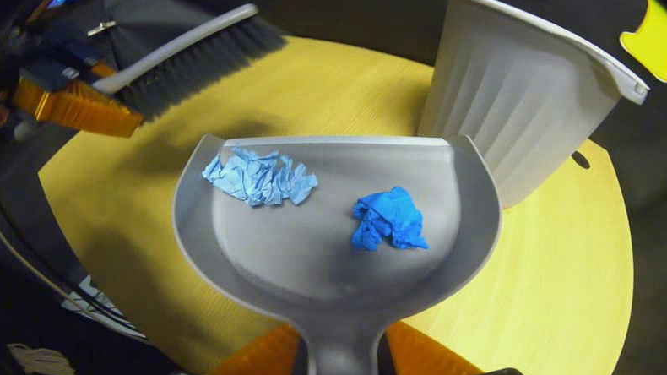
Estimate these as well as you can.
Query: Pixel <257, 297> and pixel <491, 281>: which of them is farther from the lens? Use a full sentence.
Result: Measured from the camera, the farther of pixel <257, 297> and pixel <491, 281> is pixel <491, 281>.
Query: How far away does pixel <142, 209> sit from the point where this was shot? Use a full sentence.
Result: From where the picture was taken, pixel <142, 209> is about 32.7 centimeters away.
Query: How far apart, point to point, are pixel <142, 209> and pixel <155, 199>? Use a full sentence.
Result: The vector from pixel <142, 209> to pixel <155, 199> has a length of 2.8 centimeters.
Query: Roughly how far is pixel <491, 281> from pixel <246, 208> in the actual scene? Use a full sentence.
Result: Going straight from pixel <491, 281> to pixel <246, 208> covers 27.6 centimeters.
